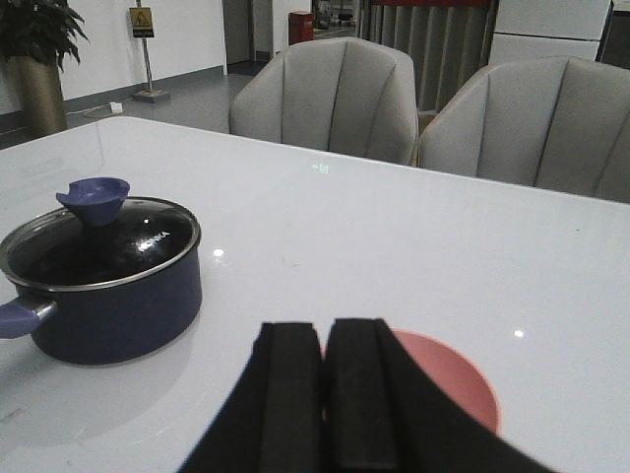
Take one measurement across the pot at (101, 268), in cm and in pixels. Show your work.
Physical size ≈ 16.8 cm
Edge pixels: (100, 177), (100, 363)
Apparent size = 363 - 177 = 186 px
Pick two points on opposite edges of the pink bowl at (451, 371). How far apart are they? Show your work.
Physical size ≈ 8.9 cm
Edge pixels: (413, 332), (500, 419)
Apparent size = √((500 - 413)² + (419 - 332)²) = 123 px
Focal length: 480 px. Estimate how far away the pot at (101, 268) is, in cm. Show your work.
Distance from the camera = focal length · physical size / apparent size = 480 · 16.8 / 186 = 43.4 cm
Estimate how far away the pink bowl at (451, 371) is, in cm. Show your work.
Distance from the camera = focal length · physical size / apparent size = 480 · 8.9 / 123 = 34.7 cm
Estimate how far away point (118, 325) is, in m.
0.410
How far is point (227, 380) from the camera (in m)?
0.418
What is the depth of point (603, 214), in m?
0.727
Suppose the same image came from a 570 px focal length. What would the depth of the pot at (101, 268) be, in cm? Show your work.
Distance from the camera = focal length · physical size / apparent size = 570 · 16.8 / 186 = 51.5 cm
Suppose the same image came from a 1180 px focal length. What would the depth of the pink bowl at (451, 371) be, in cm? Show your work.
Distance from the camera = focal length · physical size / apparent size = 1180 · 8.9 / 123 = 85.4 cm
